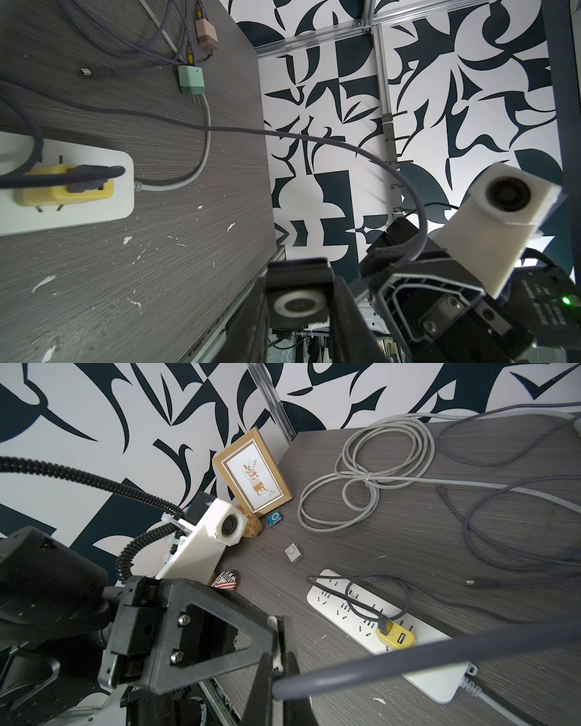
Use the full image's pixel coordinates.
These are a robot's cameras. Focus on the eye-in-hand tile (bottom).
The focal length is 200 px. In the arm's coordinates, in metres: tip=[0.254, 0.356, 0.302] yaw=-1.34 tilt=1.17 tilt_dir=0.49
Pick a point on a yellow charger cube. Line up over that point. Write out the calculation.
Yellow charger cube: pixel (395, 637)
Spot straight below the gripper: (280, 661)
Gap right in the picture ≈ 0.039 m
Gap up in the picture ≈ 0.051 m
Picture right, in the arm's axes = (cos(yaw), sin(yaw)) = (cos(-1.34), sin(-1.34)) = (0.229, -0.973)
Picture up, in the arm's axes = (-sin(yaw), cos(yaw)) = (0.973, 0.229)
Move = gap right · picture right + gap up · picture up = 0.039 · (0.229, -0.973) + 0.051 · (0.973, 0.229) = (0.059, -0.026) m
Goal = tip + move = (0.254, 0.356) + (0.059, -0.026) = (0.313, 0.330) m
Length of the move = √(0.059² + (-0.026)²) = 0.064 m
Lined up before moving (within 0.02 m)? 0.064 ≥ 0.02, so no
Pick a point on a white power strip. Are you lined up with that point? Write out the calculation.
White power strip: pixel (333, 603)
Spot straight below the gripper: (280, 661)
Gap right in the picture ≈ -0.043 m, after correcting for the viewing angle (in raw pixels, the point is right of the landing spot)
Gap up in the picture ≈ 0.122 m
Picture right, in the arm's axes = (cos(yaw), sin(yaw)) = (cos(-1.34), sin(-1.34)) = (0.229, -0.973)
Picture up, in the arm's axes = (-sin(yaw), cos(yaw)) = (0.973, 0.229)
Move = gap right · picture right + gap up · picture up = -0.043 · (0.229, -0.973) + 0.122 · (0.973, 0.229) = (0.109, 0.070) m
Goal = tip + move = (0.254, 0.356) + (0.109, 0.070) = (0.363, 0.426) m
Length of the move = √(0.109² + 0.070²) = 0.130 m
Lined up (within 0.02 m)? 0.130 ≥ 0.02, so no
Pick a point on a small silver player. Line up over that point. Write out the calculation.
Small silver player: pixel (292, 553)
Spot straight below the gripper: (280, 661)
Gap right in the picture ≈ -0.126 m, after correcting for the viewing angle (in raw pixels, the point is right of the landing spot)
Gap up in the picture ≈ 0.258 m
Picture right, in the arm's axes = (cos(yaw), sin(yaw)) = (cos(-1.34), sin(-1.34)) = (0.229, -0.973)
Picture up, in the arm's axes = (-sin(yaw), cos(yaw)) = (0.973, 0.229)
Move = gap right · picture right + gap up · picture up = -0.126 · (0.229, -0.973) + 0.258 · (0.973, 0.229) = (0.222, 0.182) m
Goal = tip + move = (0.254, 0.356) + (0.222, 0.182) = (0.476, 0.538) m
Length of the move = √(0.222² + 0.182²) = 0.287 m
Lined up before moving (within 0.02 m)? 0.287 ≥ 0.02, so no
